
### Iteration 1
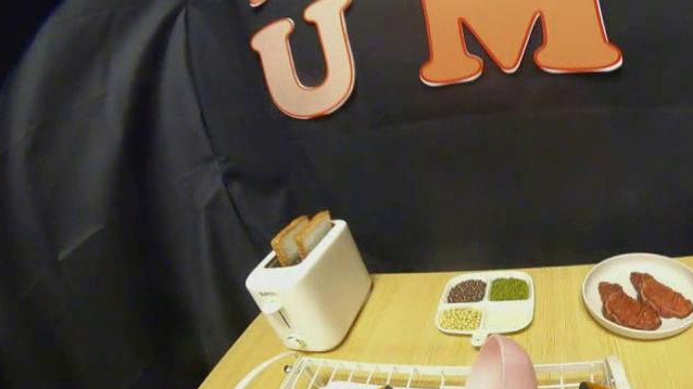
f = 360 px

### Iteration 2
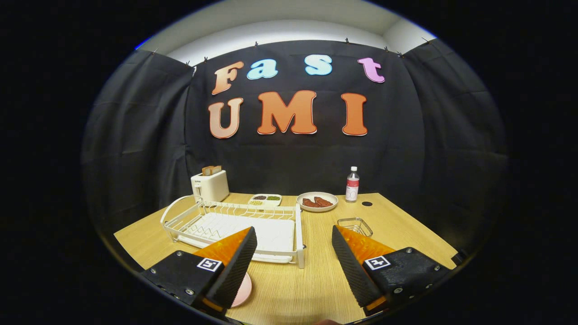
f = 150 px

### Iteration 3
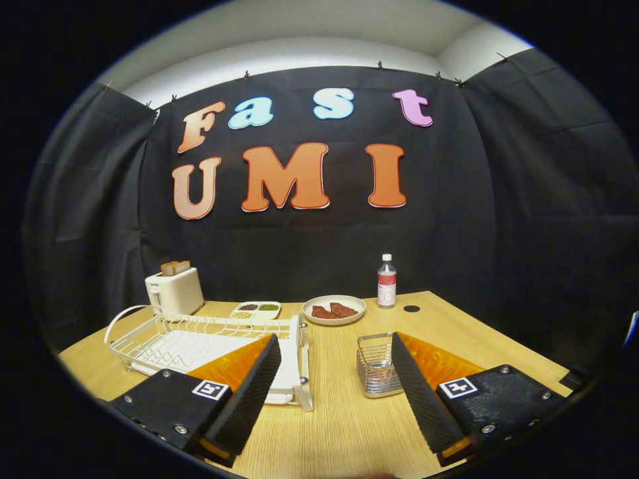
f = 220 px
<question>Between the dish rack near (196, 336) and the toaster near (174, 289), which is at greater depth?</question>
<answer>The toaster.</answer>
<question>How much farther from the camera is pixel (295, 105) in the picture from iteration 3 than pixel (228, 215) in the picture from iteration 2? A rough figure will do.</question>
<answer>12 in.</answer>
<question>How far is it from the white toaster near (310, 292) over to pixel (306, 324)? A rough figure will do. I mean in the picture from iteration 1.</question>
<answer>2 in.</answer>
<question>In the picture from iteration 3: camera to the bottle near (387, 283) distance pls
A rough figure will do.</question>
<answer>25 in.</answer>
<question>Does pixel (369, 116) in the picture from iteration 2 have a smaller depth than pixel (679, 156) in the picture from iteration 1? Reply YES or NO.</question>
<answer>NO.</answer>
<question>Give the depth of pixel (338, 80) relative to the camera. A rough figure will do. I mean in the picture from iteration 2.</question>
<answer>29 in.</answer>
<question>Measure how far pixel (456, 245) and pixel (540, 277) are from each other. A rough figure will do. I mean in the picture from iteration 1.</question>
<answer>8 in.</answer>
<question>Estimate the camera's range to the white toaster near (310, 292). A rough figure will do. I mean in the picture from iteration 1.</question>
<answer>19 in.</answer>
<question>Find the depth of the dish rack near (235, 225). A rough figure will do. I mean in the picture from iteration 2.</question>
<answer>17 in.</answer>
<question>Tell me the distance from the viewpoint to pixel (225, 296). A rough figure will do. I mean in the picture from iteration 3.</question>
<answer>33 in.</answer>
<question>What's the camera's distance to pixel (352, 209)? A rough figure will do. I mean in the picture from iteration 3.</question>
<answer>32 in.</answer>
